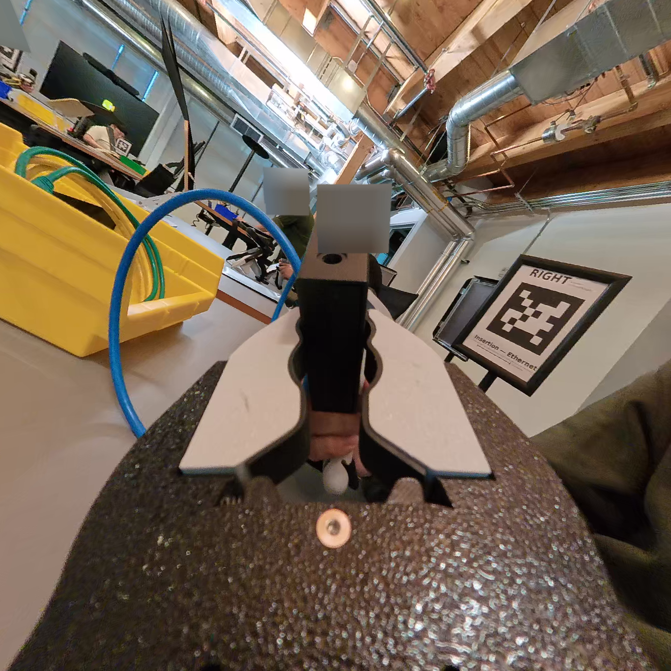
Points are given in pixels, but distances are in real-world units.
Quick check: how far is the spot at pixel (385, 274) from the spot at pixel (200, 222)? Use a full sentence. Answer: The distance from the spot at pixel (385, 274) to the spot at pixel (200, 222) is 333 centimeters.
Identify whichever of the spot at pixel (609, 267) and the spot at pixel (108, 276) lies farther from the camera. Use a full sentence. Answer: Out of the spot at pixel (609, 267) and the spot at pixel (108, 276), the one further from the camera is the spot at pixel (609, 267).
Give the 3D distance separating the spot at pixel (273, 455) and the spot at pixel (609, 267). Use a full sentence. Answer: Going straight from the spot at pixel (273, 455) to the spot at pixel (609, 267) covers 333 centimeters.
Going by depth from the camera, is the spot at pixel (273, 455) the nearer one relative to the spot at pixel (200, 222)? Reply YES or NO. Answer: YES
